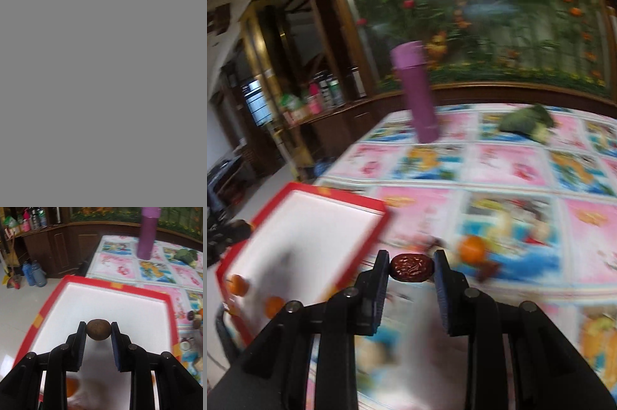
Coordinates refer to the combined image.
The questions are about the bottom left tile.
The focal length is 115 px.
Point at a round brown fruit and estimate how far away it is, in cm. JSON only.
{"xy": [98, 332], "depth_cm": 10.9}
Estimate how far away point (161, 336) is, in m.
0.193
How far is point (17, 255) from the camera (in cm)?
145.3
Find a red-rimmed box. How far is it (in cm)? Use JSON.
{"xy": [170, 311], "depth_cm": 21.7}
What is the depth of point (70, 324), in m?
0.211
